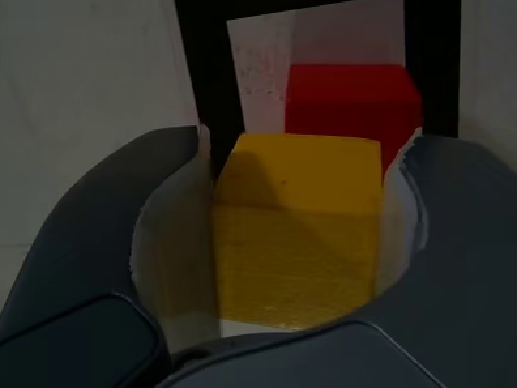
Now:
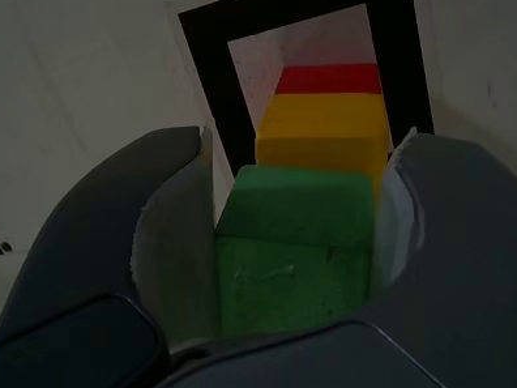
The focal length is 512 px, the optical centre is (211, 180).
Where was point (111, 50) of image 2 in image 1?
[79, 13]
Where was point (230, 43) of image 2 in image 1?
[230, 23]
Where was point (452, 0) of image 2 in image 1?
[506, 2]
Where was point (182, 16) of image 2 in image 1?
out of view
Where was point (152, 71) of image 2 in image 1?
[128, 45]
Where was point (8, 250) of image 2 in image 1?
out of view
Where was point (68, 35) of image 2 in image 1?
out of view
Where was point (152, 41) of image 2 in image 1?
[132, 7]
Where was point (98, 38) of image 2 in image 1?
out of view
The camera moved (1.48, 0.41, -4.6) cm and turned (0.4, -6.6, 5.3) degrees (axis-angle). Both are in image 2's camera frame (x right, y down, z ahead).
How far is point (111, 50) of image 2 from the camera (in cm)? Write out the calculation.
Same point in image 1: (79, 13)
Lens distortion: small
Corrected for the turn = (79, 13) rotated by (-0.4, 6.6, -5.3) degrees = (126, 31)
Disparity in y = 31 - 50 = -19 px
Pixels from centre = 31 - 180 = -149 px
Depth = (focal length * move down - pixels from centre * move ahead) / disparity = (512 * 0.41 - (-149) * (-4.6)) / (-19) = (209.92 - 685.4) / (-19) = -475.48 / (-19) = 25.0 cm
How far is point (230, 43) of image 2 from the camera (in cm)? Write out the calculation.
Same point in image 1: (230, 23)
Lens distortion: small
Corrected for the turn = (230, 23) rotated by (-0.4, 6.6, -5.3) degrees = (275, 22)
Disparity in x = 275 - 230 = 45 px
Pixels from centre = 275 - 211 = 64 px
Depth = (focal length * move right - pixels from centre * move ahead) / disparity = (512 * 1.48 - 64 * (-4.6)) / 45 = (757.76 - (-294.4)) / 45 = 1052.16 / 45 = 23.4 cm
